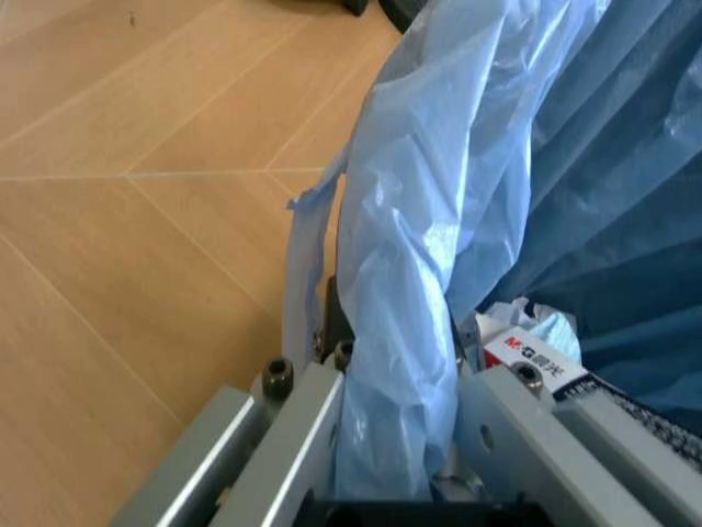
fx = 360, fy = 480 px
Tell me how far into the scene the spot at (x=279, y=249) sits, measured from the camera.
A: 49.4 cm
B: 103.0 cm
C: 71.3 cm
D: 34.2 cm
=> A
